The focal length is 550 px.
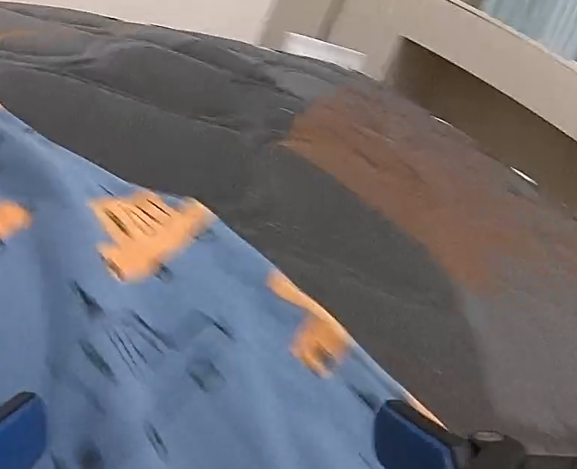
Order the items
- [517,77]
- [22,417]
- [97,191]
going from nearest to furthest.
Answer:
1. [22,417]
2. [97,191]
3. [517,77]

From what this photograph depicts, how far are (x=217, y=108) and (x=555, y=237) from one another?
57.0cm

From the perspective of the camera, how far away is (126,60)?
1.869 feet

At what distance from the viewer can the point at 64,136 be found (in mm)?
342

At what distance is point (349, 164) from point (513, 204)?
0.400m

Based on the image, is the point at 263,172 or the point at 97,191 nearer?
the point at 97,191

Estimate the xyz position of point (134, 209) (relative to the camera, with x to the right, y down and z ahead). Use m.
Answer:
(-0.073, -0.012, 0.256)

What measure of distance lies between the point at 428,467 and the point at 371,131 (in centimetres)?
71.0

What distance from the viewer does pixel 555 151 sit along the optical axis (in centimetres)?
198.0

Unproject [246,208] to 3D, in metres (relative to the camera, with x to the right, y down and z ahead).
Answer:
(-0.028, -0.018, 0.374)

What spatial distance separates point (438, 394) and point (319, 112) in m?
0.516

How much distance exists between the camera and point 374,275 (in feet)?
1.240

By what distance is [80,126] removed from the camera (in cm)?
36.9

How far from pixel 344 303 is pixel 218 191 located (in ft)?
0.395

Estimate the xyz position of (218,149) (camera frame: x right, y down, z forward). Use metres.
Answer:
(-0.056, -0.069, 0.446)

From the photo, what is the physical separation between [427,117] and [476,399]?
1012 mm

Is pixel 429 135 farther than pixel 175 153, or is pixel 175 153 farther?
pixel 429 135

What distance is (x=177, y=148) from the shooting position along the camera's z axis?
41.3 centimetres

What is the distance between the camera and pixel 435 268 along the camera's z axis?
445mm

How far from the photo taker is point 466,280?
1.490 ft

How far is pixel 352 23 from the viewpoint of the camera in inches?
77.17

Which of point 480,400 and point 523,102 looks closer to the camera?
point 480,400

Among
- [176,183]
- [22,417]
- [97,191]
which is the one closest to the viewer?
[22,417]
